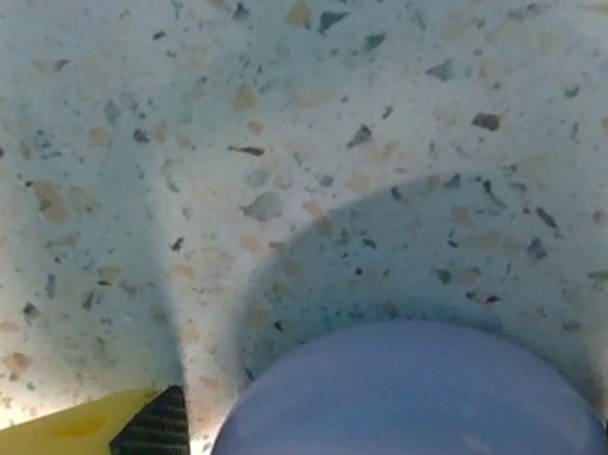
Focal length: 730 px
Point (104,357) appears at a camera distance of 100 mm.
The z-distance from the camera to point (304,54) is 76 mm.
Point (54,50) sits 81 mm from the camera.
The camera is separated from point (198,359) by 97 mm.
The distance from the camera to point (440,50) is 73 mm.
